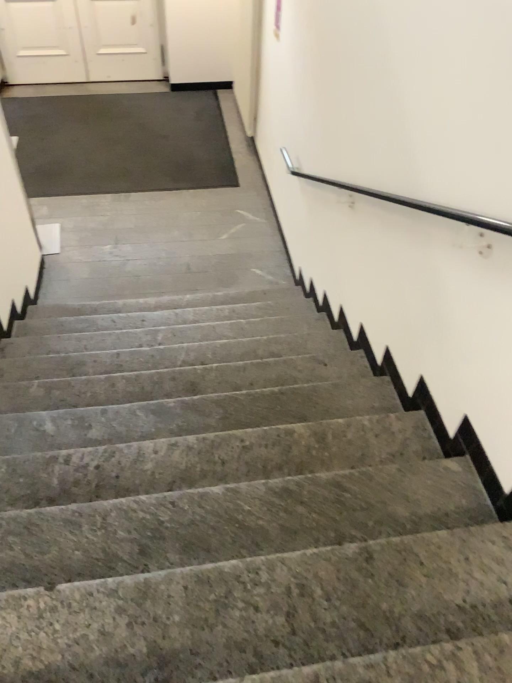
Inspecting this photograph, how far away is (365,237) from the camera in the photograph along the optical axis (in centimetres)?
260

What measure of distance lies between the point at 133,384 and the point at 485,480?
1.58 metres

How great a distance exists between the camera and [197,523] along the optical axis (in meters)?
1.69

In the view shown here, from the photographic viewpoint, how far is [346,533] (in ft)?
5.49

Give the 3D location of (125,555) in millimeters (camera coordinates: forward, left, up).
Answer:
(1614, 370, -630)

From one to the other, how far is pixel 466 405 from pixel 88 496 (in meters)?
1.28

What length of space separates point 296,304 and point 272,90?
5.85 feet

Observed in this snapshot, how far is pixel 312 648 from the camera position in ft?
4.39

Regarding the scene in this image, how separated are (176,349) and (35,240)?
74.6 inches

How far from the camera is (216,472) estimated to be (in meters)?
1.98

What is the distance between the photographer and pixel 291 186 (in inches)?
152

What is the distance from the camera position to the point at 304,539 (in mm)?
1642

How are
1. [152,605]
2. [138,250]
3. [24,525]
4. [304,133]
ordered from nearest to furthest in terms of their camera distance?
[152,605] < [24,525] < [304,133] < [138,250]

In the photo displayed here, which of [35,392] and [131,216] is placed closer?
[35,392]

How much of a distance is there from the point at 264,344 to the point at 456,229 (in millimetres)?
1498

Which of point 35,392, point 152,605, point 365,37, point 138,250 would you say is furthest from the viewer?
point 138,250

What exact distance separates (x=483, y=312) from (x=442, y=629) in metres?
0.87

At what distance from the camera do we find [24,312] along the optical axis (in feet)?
12.5

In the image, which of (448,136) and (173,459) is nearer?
(448,136)

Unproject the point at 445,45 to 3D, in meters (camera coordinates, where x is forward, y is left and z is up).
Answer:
(1.75, -0.59, 0.89)

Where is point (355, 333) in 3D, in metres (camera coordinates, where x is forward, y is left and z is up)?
(2.86, -0.51, 0.00)

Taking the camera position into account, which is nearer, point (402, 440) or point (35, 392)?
point (402, 440)

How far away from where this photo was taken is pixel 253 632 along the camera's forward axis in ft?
4.43
